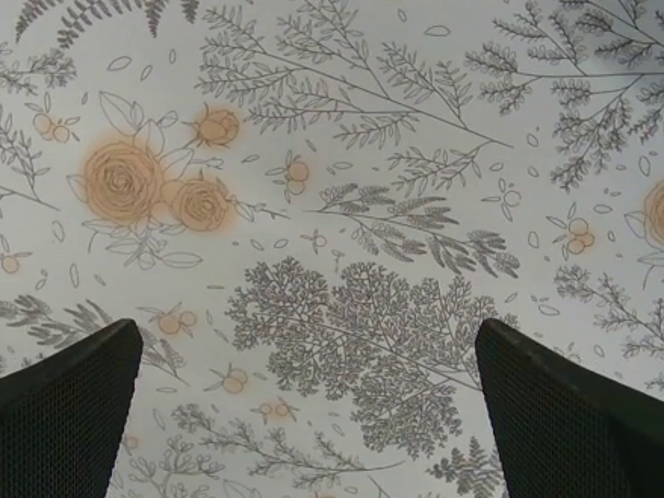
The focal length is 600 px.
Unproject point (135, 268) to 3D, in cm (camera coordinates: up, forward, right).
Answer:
(-1.0, 30.6, -10.2)

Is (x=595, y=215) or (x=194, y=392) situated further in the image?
(x=194, y=392)

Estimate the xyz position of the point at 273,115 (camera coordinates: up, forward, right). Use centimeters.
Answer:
(6.4, 28.7, -2.9)

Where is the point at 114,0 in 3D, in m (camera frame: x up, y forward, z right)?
(0.117, 0.275, -0.102)

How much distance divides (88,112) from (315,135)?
11.2cm

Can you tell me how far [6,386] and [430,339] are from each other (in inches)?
9.56

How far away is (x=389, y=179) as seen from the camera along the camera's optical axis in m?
0.294

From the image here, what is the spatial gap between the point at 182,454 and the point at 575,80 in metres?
0.283

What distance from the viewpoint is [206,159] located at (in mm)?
293

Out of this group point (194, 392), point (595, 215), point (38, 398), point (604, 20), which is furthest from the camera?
point (194, 392)

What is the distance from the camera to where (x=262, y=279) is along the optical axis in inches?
12.08

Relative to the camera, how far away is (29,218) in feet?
0.984

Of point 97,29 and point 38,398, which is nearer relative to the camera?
point 38,398

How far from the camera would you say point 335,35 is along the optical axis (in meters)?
0.279

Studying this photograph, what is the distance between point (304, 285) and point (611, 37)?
0.615 ft

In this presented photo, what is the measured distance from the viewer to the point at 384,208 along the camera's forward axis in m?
0.298

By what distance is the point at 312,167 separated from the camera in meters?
0.293

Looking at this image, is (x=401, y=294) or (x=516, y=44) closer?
(x=516, y=44)

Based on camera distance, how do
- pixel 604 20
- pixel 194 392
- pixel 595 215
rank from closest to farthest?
pixel 604 20, pixel 595 215, pixel 194 392

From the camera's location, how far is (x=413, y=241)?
0.989 ft

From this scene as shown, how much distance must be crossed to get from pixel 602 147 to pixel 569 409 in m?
0.227

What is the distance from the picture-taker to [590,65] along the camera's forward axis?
28.1cm

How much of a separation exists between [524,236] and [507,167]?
0.119ft
